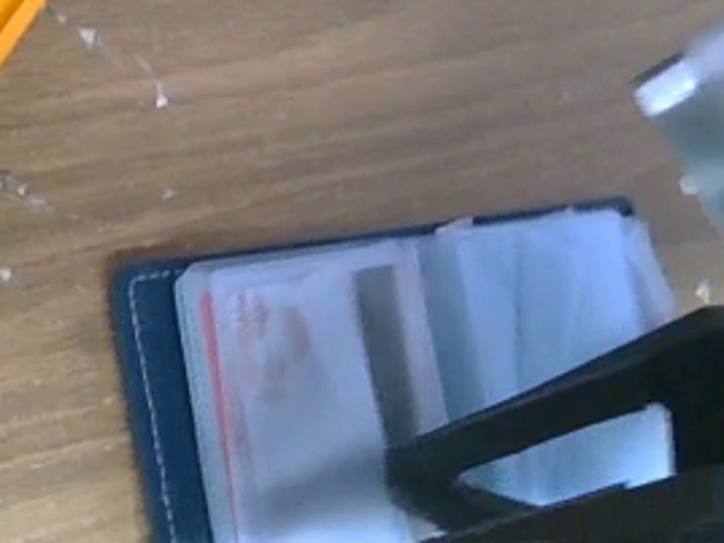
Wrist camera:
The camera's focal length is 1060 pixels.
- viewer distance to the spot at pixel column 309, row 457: 23cm
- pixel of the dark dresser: not in frame
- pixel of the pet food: not in frame
